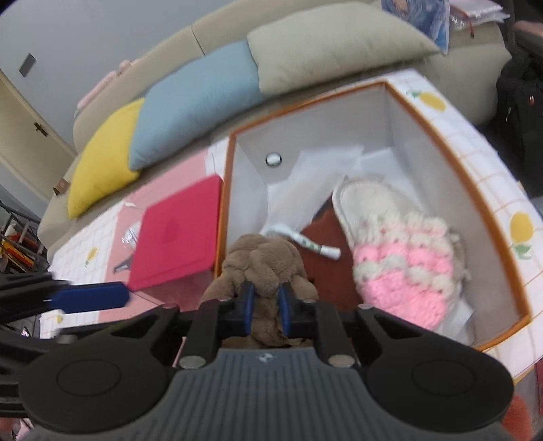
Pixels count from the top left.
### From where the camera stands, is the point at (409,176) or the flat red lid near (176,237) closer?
flat red lid near (176,237)

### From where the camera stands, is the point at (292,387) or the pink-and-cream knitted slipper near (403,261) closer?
point at (292,387)

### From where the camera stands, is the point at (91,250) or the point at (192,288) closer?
point at (192,288)

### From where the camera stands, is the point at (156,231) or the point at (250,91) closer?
point at (156,231)

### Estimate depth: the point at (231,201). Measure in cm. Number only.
25.9

